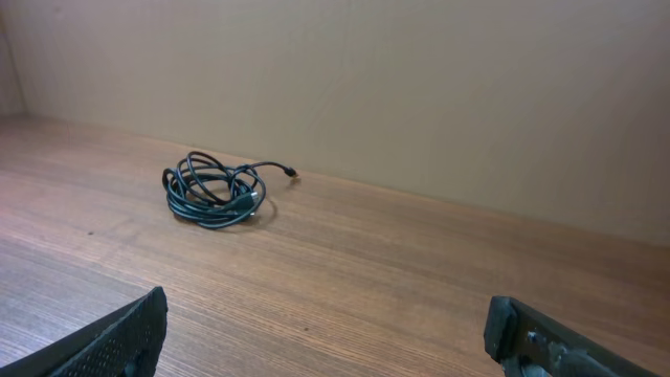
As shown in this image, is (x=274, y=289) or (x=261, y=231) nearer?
(x=274, y=289)

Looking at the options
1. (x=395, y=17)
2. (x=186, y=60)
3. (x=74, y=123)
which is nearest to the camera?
(x=395, y=17)

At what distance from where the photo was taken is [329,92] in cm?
61.8

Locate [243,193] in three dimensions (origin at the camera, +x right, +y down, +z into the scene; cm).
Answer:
(-14.0, 0.9, 53.6)

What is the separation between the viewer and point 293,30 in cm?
59.5

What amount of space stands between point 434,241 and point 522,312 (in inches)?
16.56

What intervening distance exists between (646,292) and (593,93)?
0.281 meters

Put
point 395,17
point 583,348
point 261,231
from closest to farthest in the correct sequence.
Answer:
point 583,348
point 261,231
point 395,17

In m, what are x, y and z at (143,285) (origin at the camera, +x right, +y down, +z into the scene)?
(-0.198, 0.103, 0.355)

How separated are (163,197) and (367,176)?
35.8 centimetres

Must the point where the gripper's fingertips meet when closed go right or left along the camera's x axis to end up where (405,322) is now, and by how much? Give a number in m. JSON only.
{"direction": "right", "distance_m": 0.075}

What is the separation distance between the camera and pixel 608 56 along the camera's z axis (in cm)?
47.4

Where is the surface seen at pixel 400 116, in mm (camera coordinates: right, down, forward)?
(120, -123, 594)

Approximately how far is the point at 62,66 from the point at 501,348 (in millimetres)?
1020

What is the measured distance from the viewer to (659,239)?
1.779 feet

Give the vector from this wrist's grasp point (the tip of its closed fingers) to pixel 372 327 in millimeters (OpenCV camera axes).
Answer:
(40, 103, 239)

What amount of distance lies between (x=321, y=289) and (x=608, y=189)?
0.494 meters

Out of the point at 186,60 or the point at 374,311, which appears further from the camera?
the point at 186,60

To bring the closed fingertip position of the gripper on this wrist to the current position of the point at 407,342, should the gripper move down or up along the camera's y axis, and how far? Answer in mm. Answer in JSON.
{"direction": "down", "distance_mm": 113}

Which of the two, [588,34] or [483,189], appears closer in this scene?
[588,34]

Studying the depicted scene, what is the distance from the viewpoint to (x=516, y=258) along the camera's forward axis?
1.535 feet

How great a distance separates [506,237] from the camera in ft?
1.693

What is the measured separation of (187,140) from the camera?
0.756 metres

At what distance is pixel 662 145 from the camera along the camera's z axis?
19.47 inches

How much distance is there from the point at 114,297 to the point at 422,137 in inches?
19.63

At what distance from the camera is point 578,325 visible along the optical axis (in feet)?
1.187

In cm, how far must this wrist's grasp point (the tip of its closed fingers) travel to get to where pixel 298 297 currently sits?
28.0
